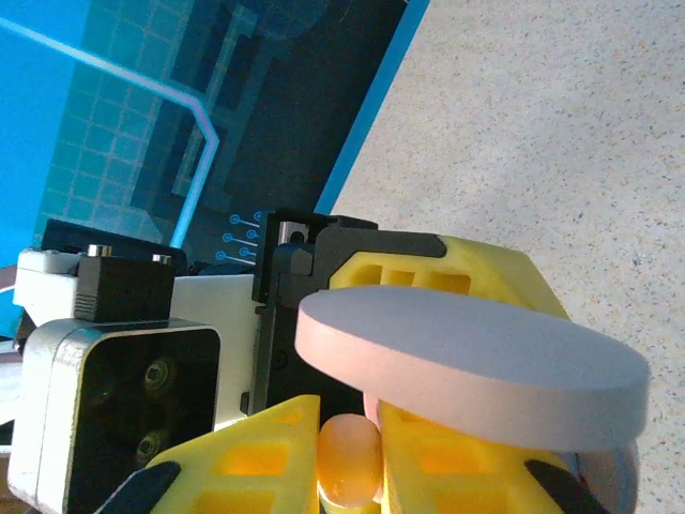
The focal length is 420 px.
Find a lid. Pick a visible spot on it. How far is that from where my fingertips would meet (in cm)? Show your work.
Where the fingertips would meet: at (350, 417), depth ≈ 9.3 cm
Lid: at (496, 372), depth ≈ 5.2 cm
Ahead = object depth − fingertip depth = 5.2 − 9.3 = -4.1 cm
Right of the fingertips ≈ 1.8 cm
Down from the fingertips ≈ -2.1 cm
Distance = √(ahead² + right² + down²) = √((-4.1)² + 1.8² + (-2.1)²) = 4.9 cm
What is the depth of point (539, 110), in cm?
43.3
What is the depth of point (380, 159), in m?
0.64
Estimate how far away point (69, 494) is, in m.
0.08
